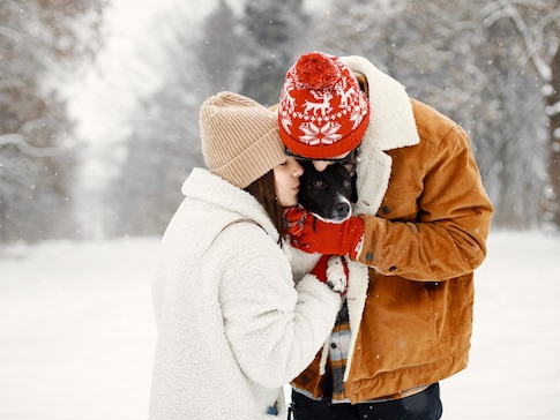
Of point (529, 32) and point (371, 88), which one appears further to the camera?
point (529, 32)

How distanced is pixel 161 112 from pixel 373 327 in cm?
2335

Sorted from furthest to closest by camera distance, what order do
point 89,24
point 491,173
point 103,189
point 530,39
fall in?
point 103,189
point 491,173
point 530,39
point 89,24

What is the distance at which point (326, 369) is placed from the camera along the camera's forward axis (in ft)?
6.60

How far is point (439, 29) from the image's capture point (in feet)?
45.7

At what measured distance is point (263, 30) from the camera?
19965 millimetres

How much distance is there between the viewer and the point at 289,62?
19.7 metres

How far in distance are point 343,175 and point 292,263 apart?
38cm

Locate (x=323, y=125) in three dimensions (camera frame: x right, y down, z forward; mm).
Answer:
(144, -280, 1672)

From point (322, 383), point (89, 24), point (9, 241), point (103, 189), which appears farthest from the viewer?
point (103, 189)

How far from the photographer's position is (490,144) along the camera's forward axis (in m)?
18.3

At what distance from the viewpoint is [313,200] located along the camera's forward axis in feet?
5.98

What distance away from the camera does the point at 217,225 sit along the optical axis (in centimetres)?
156

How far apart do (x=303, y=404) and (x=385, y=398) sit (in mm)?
384

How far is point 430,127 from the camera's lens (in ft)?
5.76

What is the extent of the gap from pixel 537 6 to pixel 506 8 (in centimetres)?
119

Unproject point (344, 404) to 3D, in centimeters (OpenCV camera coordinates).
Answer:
(25, 76, 201)

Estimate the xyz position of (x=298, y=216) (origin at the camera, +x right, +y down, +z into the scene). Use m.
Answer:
(0.07, 0.02, 1.81)

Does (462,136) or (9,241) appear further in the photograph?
(9,241)

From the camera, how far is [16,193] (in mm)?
19941

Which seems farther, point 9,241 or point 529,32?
point 9,241

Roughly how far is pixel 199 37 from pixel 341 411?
23008mm

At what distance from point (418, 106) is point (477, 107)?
12.5 m
